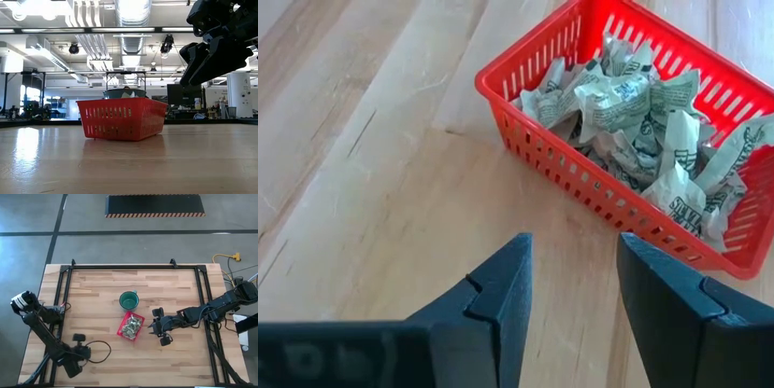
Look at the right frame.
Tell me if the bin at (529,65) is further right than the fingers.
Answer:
nope
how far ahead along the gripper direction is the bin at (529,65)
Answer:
10.5 centimeters
